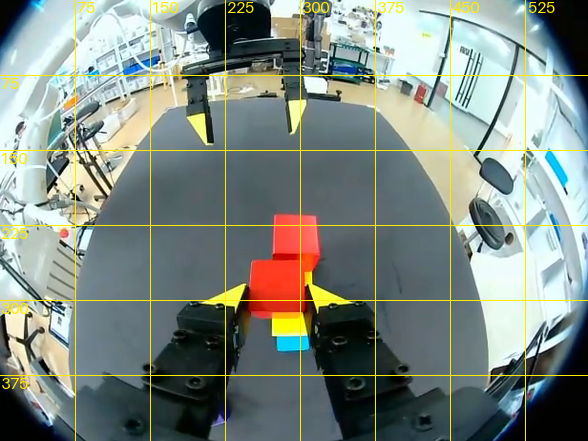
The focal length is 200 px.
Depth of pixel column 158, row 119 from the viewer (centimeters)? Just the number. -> 42.9
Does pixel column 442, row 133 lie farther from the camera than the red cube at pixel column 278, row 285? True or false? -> True.
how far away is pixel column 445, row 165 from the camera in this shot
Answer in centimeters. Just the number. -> 183.1
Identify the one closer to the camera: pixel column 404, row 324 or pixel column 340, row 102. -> pixel column 404, row 324
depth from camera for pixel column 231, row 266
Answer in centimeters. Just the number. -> 23.2
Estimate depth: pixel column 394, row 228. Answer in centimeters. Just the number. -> 28.5
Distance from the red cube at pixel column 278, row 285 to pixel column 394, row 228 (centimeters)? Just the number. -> 24.8
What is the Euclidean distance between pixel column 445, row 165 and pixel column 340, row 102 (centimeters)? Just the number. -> 212.3
